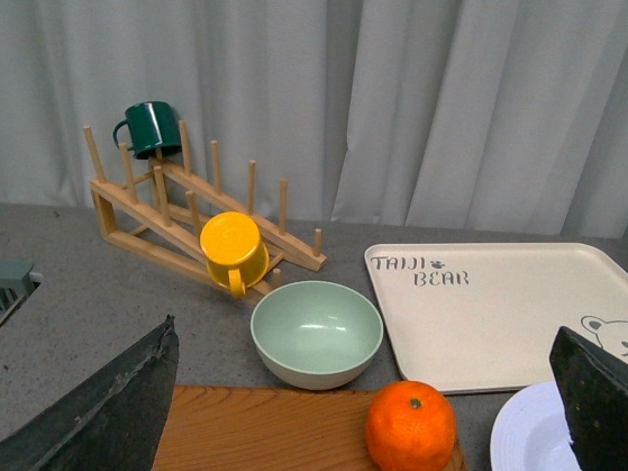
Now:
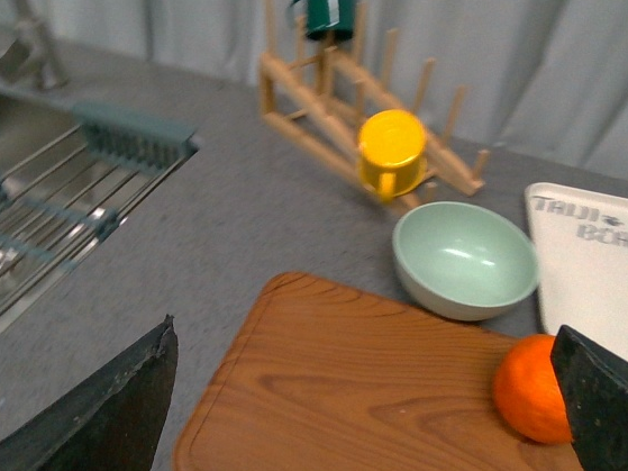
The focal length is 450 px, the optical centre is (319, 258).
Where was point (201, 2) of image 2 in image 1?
[20, 139]
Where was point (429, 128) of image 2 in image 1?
[267, 219]
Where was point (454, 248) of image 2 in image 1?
[308, 324]
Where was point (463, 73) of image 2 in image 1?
[286, 166]
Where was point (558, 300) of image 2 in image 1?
[409, 346]
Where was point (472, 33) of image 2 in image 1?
[284, 133]
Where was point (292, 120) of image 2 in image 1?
[136, 236]
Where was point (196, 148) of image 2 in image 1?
[37, 283]
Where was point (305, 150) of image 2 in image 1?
[154, 261]
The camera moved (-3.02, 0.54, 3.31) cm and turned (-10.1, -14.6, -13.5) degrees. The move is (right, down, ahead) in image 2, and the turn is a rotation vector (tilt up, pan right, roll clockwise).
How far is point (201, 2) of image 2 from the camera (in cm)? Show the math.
Same point in image 1: (20, 139)
Lens distortion: small
Without the rotation = (20, 139) rotated by (10.1, 14.6, 13.5) degrees = (190, 17)
Shift in y = 17 - 2 = 15 px
Pixels from centre = 17 - 258 = -241 px
Depth = (focal length * move down - pixels from centre * move ahead) / shift = (450 * 0.54 - (-241) * 3.31) / 15 = (243 - (-797.71)) / 15 = 1040.71 / 15 = 69.4 cm
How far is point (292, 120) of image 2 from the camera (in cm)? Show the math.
Same point in image 1: (136, 236)
Lens distortion: small
Without the rotation = (136, 236) rotated by (10.1, 14.6, 13.5) degrees = (274, 131)
Shift in x = 274 - 292 = -18 px
Pixels from centre = 274 - 319 = -45 px
Depth = (focal length * move right - pixels from centre * move ahead) / shift = (450 * (-3.02) - (-45) * 3.31) / (-18) = (-1359 - (-148.95)) / (-18) = -1210.05 / (-18) = 67.2 cm
